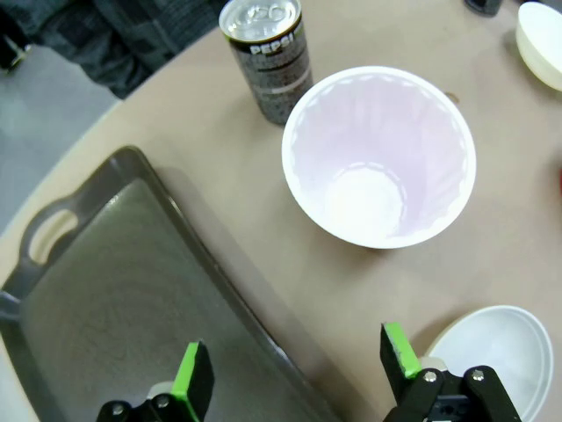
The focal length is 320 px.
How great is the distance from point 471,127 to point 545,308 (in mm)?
175

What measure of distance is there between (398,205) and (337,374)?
0.14 m

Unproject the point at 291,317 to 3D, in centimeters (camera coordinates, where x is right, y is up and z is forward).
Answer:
(0.8, -7.7, 23.3)

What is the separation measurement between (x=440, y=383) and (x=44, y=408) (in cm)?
39.5

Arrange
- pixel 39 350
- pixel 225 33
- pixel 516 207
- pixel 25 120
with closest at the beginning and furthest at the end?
1. pixel 225 33
2. pixel 516 207
3. pixel 39 350
4. pixel 25 120

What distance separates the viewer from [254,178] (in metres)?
0.26

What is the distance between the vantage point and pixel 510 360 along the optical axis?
0.19m

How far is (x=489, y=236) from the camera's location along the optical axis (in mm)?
221

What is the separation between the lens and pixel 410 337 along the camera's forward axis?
0.22 meters

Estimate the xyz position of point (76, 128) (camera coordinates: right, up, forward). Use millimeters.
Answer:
(-907, 387, 1179)

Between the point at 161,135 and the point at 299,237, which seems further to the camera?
the point at 161,135

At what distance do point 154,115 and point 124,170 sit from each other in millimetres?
66

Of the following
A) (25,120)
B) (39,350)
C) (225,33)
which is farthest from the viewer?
(25,120)

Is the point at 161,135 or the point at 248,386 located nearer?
the point at 248,386

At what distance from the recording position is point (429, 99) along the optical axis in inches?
5.94

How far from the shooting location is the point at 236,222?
0.26m

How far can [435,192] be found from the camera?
181mm

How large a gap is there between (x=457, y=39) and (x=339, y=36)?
0.13 meters

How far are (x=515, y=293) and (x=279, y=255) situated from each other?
20.1cm

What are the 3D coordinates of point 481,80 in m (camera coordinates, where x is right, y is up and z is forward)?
(0.198, 0.133, 0.250)

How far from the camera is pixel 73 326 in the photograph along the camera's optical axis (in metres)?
0.26

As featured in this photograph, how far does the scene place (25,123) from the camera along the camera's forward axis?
4.207 feet
